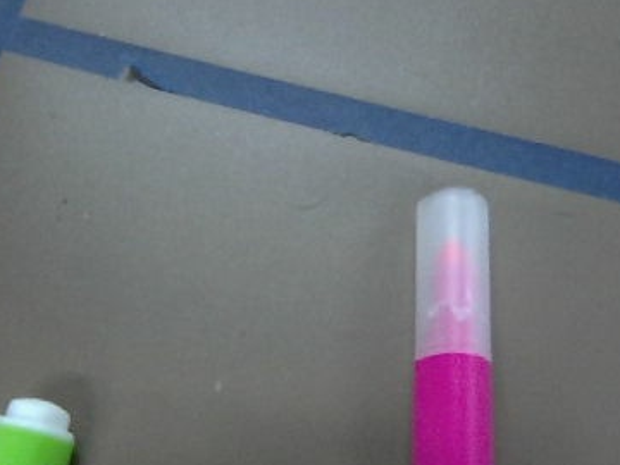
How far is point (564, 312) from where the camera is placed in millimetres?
168

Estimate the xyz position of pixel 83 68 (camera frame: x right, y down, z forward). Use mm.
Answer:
(-53, -38, 194)

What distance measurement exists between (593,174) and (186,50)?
0.099 meters

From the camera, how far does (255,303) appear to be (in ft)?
0.559

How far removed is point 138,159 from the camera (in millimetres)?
184

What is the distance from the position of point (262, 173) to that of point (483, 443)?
7.7cm

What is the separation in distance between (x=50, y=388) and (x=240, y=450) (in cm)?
4.1

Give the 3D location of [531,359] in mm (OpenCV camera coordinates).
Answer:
(46, 26, 164)

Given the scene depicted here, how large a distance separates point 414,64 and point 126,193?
0.073 metres

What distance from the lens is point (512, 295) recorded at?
170mm

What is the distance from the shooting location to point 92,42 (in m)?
0.197

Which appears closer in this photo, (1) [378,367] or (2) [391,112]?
(1) [378,367]

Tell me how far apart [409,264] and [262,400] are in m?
0.043

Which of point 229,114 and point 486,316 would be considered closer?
point 486,316

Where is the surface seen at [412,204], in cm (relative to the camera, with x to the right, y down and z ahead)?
(2.3, -0.6, 17.9)

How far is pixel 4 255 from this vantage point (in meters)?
0.176

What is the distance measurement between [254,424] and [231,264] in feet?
0.115

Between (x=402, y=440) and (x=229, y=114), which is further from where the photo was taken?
(x=229, y=114)

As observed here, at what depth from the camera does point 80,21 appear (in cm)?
19.9

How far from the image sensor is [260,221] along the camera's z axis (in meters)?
0.178

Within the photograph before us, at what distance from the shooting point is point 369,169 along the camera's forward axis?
0.182 metres
